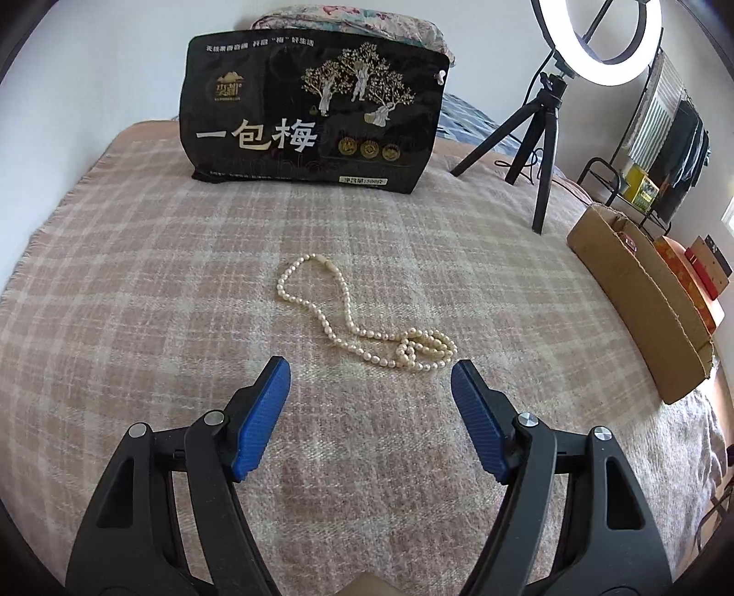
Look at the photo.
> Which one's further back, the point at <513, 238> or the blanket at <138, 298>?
The point at <513, 238>
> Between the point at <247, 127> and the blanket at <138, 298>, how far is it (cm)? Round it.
17 centimeters
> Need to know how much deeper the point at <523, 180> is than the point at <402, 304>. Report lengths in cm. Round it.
23 centimeters
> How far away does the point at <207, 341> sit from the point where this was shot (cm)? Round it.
13 centimeters
